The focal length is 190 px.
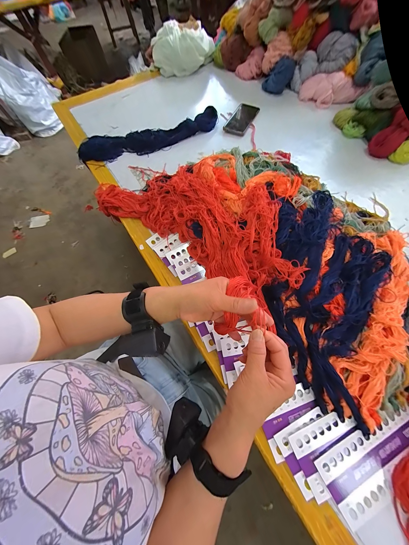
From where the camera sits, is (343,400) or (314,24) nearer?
(343,400)

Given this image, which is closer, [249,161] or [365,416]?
[365,416]

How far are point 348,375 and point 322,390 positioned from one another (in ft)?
0.17

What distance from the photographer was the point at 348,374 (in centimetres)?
31.2

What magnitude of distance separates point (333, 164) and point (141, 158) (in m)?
0.58

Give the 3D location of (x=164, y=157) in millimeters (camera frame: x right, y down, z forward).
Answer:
(-129, -373, 608)

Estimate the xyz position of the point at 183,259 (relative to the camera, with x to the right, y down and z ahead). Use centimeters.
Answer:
(-4.8, -3.0, 42.1)

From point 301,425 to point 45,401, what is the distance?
0.35m

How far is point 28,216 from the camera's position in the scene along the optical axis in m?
1.39

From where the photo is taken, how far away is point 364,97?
1.804 feet

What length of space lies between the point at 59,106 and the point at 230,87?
682 millimetres

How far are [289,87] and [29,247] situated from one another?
1.74 meters

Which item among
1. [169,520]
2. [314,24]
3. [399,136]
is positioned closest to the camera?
[169,520]

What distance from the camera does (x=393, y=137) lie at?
0.52 m

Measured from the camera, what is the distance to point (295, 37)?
647 mm

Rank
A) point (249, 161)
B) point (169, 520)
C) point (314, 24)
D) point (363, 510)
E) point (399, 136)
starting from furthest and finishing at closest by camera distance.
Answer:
point (314, 24)
point (399, 136)
point (249, 161)
point (363, 510)
point (169, 520)

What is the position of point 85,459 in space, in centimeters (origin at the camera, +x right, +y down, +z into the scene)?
(-10.2, 16.0, 15.8)

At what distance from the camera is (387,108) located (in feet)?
1.74

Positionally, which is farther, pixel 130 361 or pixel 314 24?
pixel 314 24

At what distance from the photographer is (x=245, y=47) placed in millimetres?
744

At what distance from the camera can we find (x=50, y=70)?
154.9cm

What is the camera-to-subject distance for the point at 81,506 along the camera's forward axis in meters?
0.13

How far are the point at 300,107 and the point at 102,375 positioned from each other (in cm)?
96.3
